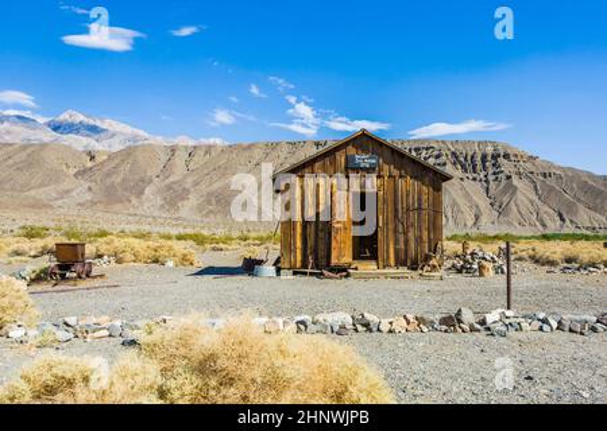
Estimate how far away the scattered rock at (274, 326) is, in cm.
831.2
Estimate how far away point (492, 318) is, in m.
9.516
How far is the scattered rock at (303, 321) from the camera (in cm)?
899.2
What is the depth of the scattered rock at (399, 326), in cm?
921.1
